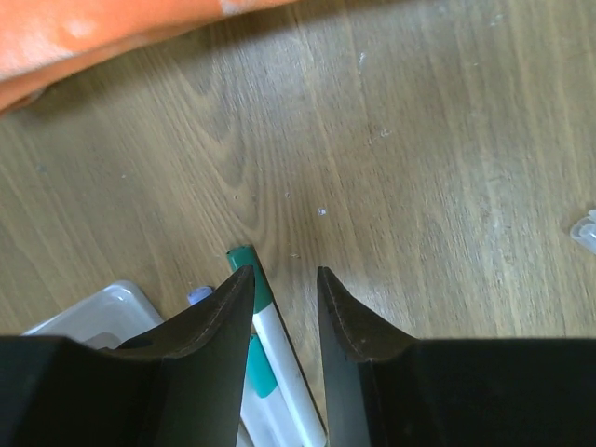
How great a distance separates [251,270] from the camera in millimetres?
139

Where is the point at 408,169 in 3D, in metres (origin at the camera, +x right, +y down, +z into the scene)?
(0.045, -0.024, 0.152)

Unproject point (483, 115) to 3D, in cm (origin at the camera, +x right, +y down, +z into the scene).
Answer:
(7.2, -4.4, 14.2)

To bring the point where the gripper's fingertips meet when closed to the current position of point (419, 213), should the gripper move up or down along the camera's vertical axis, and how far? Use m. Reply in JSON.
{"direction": "up", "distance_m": 0.025}

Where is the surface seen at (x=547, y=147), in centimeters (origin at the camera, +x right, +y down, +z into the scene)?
(9.7, -3.2, 14.2)

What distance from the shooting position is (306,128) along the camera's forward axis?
15.4 centimetres

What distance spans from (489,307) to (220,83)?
0.507ft

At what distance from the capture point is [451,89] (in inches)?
5.56

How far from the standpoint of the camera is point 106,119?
16.6 centimetres

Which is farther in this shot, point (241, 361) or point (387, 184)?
point (387, 184)

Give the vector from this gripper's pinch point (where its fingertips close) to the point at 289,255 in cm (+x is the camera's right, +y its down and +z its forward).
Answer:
(0.1, -0.6, 2.2)

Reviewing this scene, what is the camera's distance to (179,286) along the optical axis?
186mm

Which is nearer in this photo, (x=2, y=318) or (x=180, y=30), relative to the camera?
(x=180, y=30)

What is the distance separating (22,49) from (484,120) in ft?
0.561

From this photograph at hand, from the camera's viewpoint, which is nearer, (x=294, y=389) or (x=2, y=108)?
(x=2, y=108)

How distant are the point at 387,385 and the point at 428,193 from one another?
124 millimetres

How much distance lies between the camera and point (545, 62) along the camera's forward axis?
0.134m

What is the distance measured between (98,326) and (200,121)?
10.5 centimetres

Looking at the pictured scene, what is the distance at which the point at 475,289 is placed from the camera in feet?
0.534

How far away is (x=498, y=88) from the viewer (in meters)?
0.139

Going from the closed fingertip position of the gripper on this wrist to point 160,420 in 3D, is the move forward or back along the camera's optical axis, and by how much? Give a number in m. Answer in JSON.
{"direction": "back", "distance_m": 0.091}

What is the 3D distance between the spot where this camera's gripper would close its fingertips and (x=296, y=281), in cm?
2.7

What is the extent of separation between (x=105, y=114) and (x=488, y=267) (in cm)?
18.5

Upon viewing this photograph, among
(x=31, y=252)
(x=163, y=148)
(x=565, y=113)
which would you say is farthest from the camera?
(x=31, y=252)

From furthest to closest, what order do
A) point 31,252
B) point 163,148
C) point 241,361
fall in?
1. point 31,252
2. point 163,148
3. point 241,361

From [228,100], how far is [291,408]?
0.154 m

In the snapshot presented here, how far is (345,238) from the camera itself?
0.165 meters
